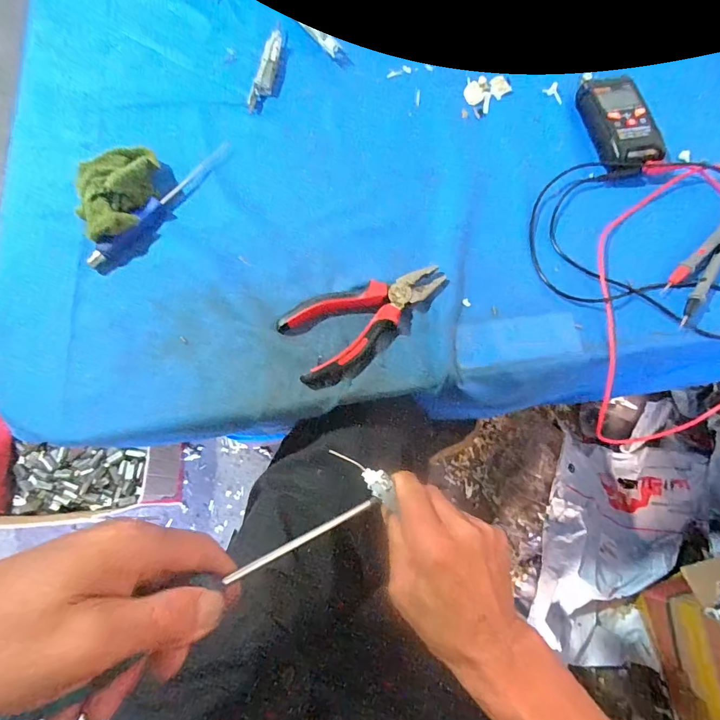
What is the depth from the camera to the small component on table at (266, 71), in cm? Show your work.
Edges: (281, 31), (255, 113)
Real span across the line of sight: about 10.2 cm
Span in the image = sqrt((281 - 255)^2 + (113 - 31)^2) = 86 px
Focal length: about 420 px
Distance = focal length * real span / span in the image = 420 * 10.2 / 86 = 49.8 cm
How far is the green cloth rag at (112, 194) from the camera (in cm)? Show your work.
Edges: (118, 148), (118, 235)
Real span across the line of sight: about 8.7 cm
Span in the image = 235 - 148 = 87 px
Distance = focal length * real span / span in the image = 420 * 8.7 / 87 = 42.0 cm
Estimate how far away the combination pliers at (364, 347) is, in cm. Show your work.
Edges: (279, 333), (445, 274)
Real span across the line of sight: about 16.1 cm
Span in the image = sqrt((445 - 279)^2 + (333 - 274)^2) = 176 px
Distance = focal length * real span / span in the image = 420 * 16.1 / 176 = 38.4 cm
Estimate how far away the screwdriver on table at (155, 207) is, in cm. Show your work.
Edges: (88, 267), (229, 148)
Real span across the line of sight: about 18.9 cm
Span in the image = sqrt((229 - 88)^2 + (267 - 148)^2) = 185 px
Distance = focal length * real span / span in the image = 420 * 18.9 / 185 = 42.9 cm
